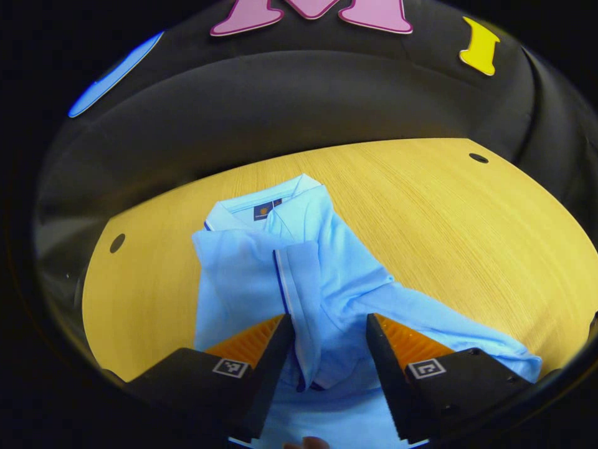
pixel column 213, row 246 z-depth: 219 mm
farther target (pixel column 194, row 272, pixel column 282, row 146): Pixel column 282, row 146
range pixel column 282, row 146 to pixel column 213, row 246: 249 mm
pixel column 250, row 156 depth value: 365 mm
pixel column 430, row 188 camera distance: 245 mm
